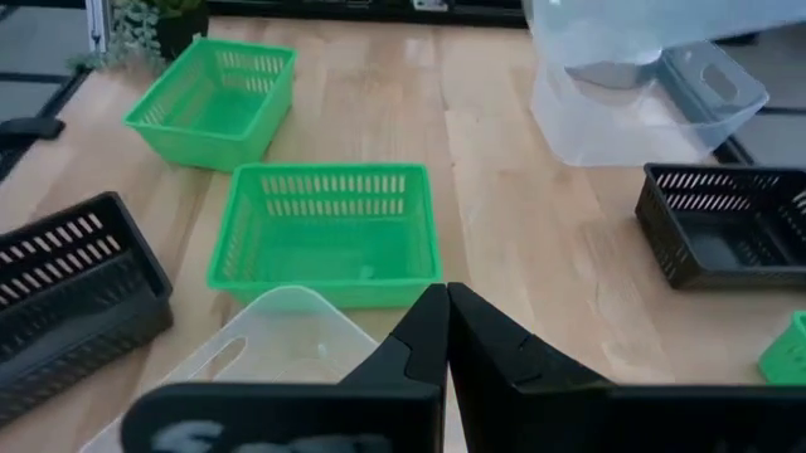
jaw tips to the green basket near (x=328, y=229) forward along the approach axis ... 235 millimeters.
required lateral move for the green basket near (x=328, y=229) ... Left.
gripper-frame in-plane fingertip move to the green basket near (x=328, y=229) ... Left by 77 millimeters, down by 68 millimeters.
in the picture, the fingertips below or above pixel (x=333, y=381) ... Above.
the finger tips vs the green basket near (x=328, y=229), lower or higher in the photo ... Lower.
